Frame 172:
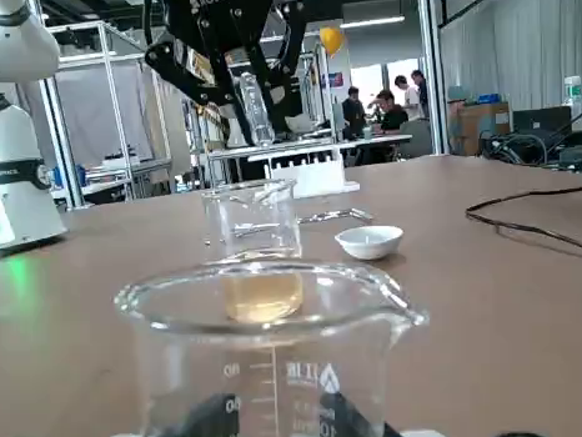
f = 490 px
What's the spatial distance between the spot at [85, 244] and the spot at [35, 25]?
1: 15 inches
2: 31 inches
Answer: 1
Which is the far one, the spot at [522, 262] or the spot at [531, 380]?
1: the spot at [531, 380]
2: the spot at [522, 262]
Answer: 2
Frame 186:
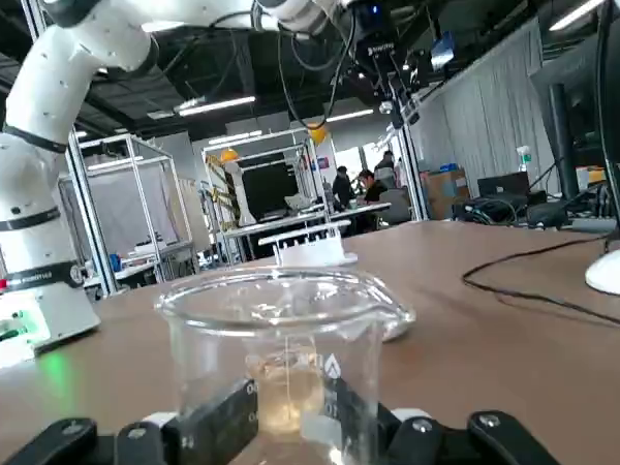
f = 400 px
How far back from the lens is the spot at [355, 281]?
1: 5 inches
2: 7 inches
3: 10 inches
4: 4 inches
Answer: 2
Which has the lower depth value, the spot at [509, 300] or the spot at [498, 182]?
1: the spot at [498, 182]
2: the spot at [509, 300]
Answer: 2
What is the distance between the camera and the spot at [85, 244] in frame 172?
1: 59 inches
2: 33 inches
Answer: 2
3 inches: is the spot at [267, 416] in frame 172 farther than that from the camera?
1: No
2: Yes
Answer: 2
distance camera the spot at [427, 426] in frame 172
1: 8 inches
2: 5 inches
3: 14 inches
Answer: 1
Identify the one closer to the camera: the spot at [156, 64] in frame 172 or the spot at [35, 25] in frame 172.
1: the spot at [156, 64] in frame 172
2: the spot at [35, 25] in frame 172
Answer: 1
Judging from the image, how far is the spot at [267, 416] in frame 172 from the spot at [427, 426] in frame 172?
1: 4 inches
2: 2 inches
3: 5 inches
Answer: 3
